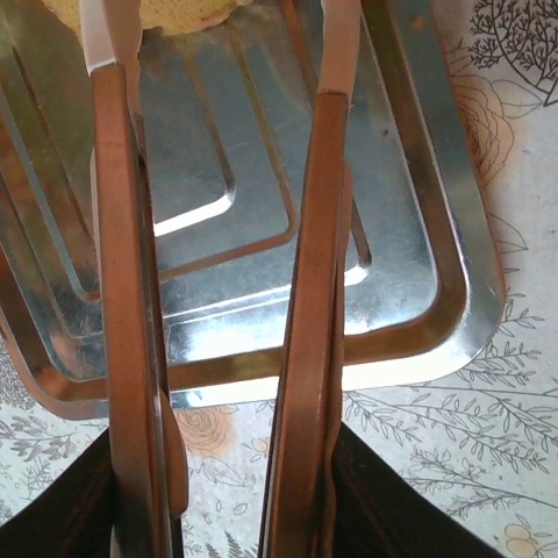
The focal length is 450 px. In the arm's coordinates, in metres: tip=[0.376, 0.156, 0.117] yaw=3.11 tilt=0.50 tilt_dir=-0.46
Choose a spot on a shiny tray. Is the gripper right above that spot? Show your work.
Shiny tray: pixel (412, 292)
Where the gripper would land: (225, 434)
Gap right in the picture ≈ 0.029 m
Gap up in the picture ≈ 0.006 m
Picture right, in the arm's axes = (cos(yaw), sin(yaw)) = (cos(3.11), sin(3.11)) = (-1.000, 0.032)
Picture up, in the arm's axes = (-sin(yaw), cos(yaw)) = (-0.032, -1.000)
Move = gap right · picture right + gap up · picture up = 0.029 · (-1.000, 0.032) + 0.006 · (-0.032, -1.000) = (-0.029, -0.005) m
Goal = tip + move = (0.376, 0.156) + (-0.029, -0.005) = (0.347, 0.151) m
Distance to move = √((-0.029)² + (-0.005)²) = 0.029 m
Lined up (within 0.02 m)? 0.029 ≥ 0.02, so no
